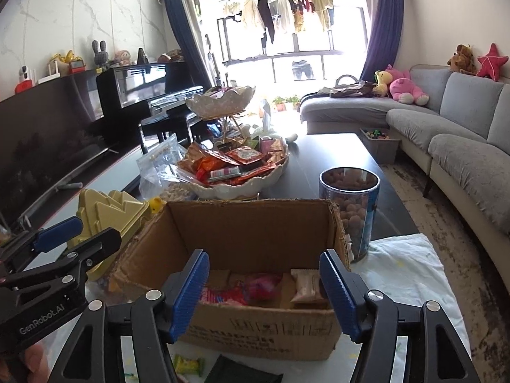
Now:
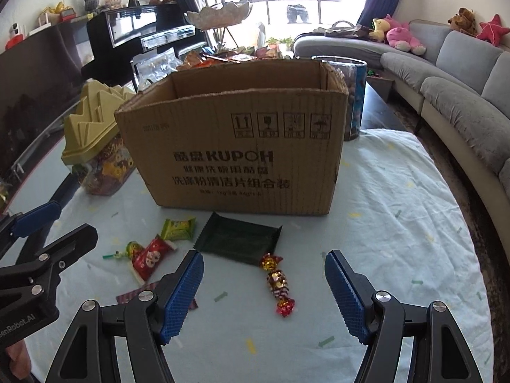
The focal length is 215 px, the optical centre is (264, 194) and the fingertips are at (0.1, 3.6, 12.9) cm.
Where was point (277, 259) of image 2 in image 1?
out of view
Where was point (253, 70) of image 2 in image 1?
[259, 211]
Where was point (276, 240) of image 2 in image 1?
out of view
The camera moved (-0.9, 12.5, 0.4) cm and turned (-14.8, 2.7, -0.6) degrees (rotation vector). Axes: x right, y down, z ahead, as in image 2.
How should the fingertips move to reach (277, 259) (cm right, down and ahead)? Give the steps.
Match in image 1: out of view, so can't triangulate
Estimated depth ≈ 20.4 cm
Right of the camera = (x − centre x) × depth / focal length = (277 − 264) × 20.4 / 215 = 1.2 cm
Down from the camera = (y − centre y) × depth / focal length = (259 − 194) × 20.4 / 215 = 6.2 cm
Offset = (right, down, depth) − fingertips = (1.2, 6.2, 20.4) − (0.1, 3.6, 12.9) = (1.1, 2.6, 7.5) cm
Between the fingers? no
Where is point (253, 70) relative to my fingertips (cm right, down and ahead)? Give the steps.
Match in image 1: (259, 211)
Lens distortion: too large to triangulate
Estimated depth ≈ 26.3 cm
Right of the camera ≈ -1.5 cm
Down from the camera ≈ -17.2 cm
Offset = (right, down, depth) − fingertips = (-1.5, -17.2, 26.3) − (0.1, 3.6, 12.9) = (-1.6, -20.8, 13.4) cm
Between the fingers? no
